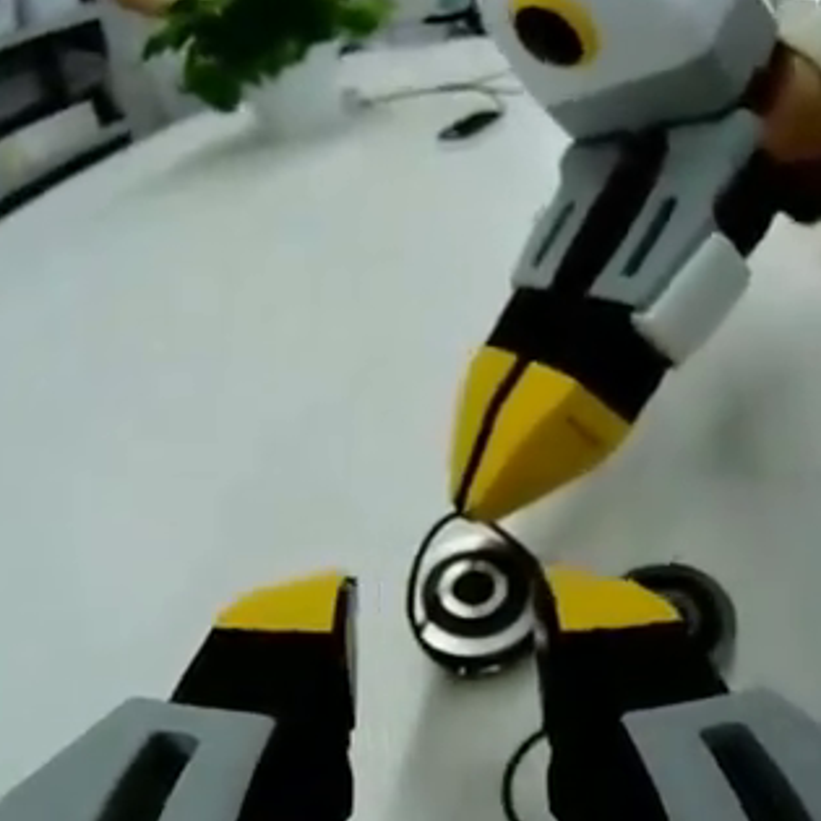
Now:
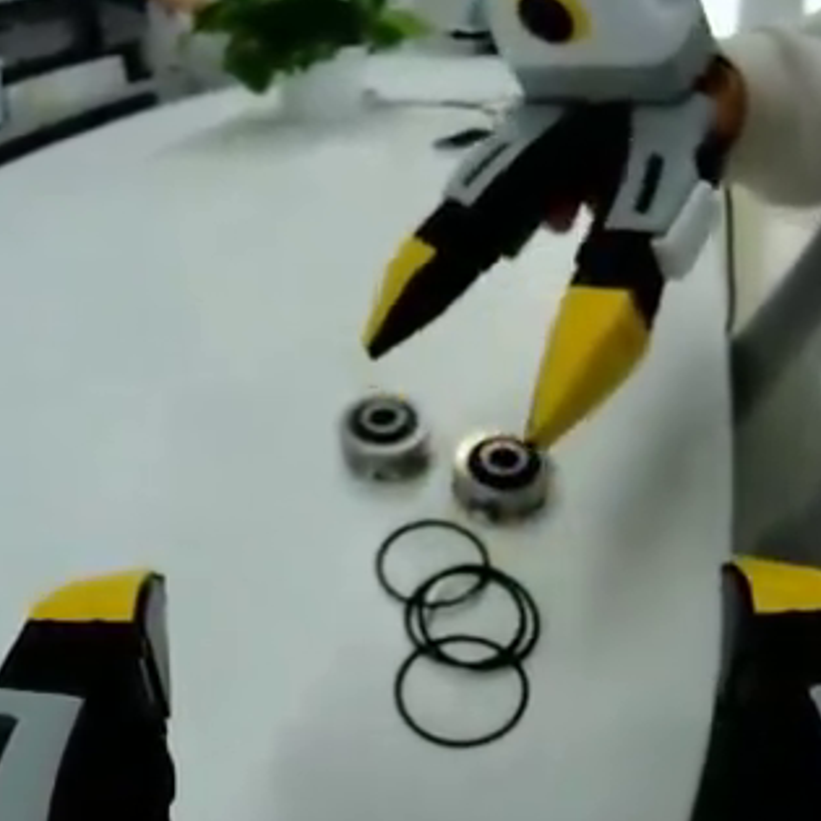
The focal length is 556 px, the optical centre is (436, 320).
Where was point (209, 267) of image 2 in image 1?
[190, 341]
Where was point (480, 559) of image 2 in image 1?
hidden
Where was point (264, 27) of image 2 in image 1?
[221, 38]
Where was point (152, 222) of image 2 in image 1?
[121, 288]
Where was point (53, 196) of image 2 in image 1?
[17, 269]
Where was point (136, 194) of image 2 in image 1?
[104, 253]
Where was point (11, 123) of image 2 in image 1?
out of view
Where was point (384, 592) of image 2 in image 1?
out of view
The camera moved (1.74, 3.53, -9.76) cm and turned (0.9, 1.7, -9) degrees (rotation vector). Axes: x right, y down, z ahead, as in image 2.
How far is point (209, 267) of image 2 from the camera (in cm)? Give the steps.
Same point in image 1: (190, 341)
Lens distortion: too large to triangulate
Estimated depth ≈ 41.3 cm
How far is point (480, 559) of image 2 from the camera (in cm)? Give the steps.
Same point in image 1: hidden, so can't triangulate
Estimated depth ≈ 20.5 cm
